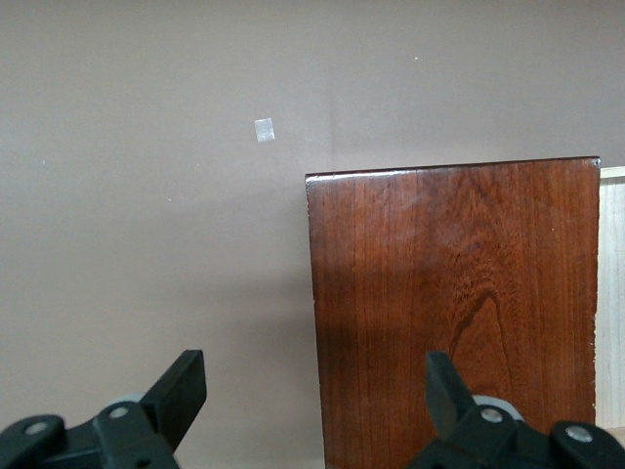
From the viewpoint of this shot, is point 248,430 under 400mm away?
[a] Yes
[b] No
[b] No
quick check: point 577,293 or point 186,205 closer to cam?
[a] point 577,293
[b] point 186,205
[a] point 577,293
Depth estimate for point 347,57, please.
[a] 742mm
[b] 1536mm
[c] 516mm
[d] 1067mm
[c] 516mm
How far is point 278,83 located from point 241,325?
[a] 680mm
[b] 349mm
[c] 179mm
[d] 1327mm
[b] 349mm
Tell me the distance from the viewpoint to point 51,211.
[a] 985mm
[b] 541mm
[b] 541mm
